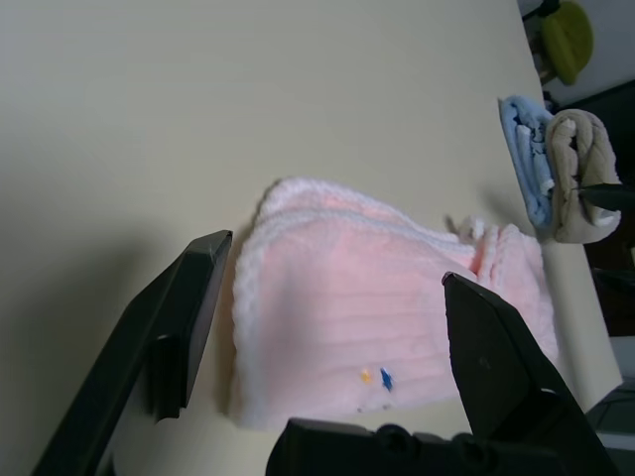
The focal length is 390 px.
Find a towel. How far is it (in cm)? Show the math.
Position in the image: (580, 151)
Edges: (579, 110), (589, 242)
Size in the image = √((589 - 579)² + (242 - 110)²) = 132 px
Actual size ≈ 15.7 cm
Distance from the camera = focal length × actual size / size in the image = 390 × 15.7 / 132 = 46.4 cm
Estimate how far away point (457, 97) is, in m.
0.439
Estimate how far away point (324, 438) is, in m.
0.061
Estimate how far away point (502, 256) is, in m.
0.339
